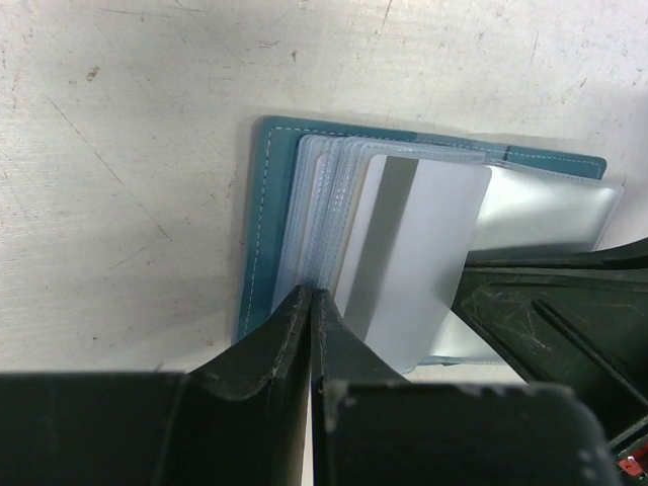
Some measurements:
Tell me how far into the scene point (148, 397) sits, measured from the camera. Measure in cm. Tell me briefly.
Its depth is about 3.2 cm.

Which of point (260, 219) and point (43, 155) is at the front, depth-wise? Tell me briefly.
Point (43, 155) is closer.

What depth would a depth sensor at the camera report for point (523, 459)? Measure in cm. Tell me briefly.
Close to 2.9 cm.

Let me know the depth of point (423, 236). Measure in cm. Tell me briefly.
Depth: 15.9 cm.

Along the viewing direction, how far away is point (565, 308)? Measure in cm. Tell me briefly.
The depth is 15.5 cm.

Quick check: how far is point (523, 459) from point (260, 219)? Measure in cm. Tell me briefly.
approx 12.2 cm

